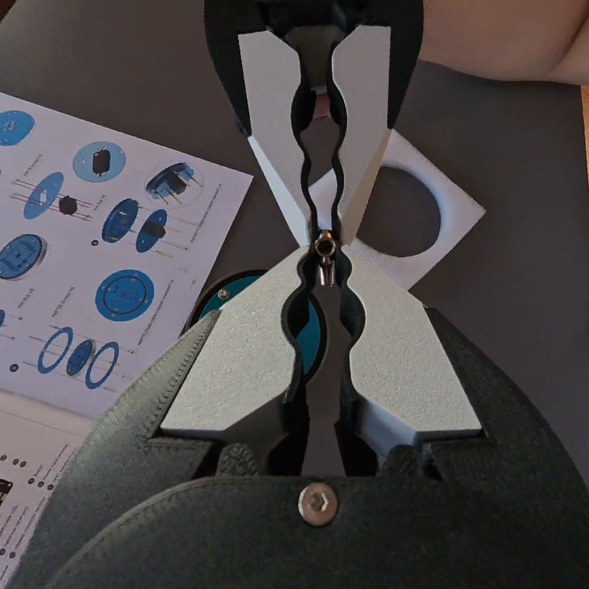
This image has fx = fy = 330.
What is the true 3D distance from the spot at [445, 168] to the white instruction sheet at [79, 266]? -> 31.6 cm
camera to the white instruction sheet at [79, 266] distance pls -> 26.0 cm
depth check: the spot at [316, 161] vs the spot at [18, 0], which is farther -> The spot at [18, 0]
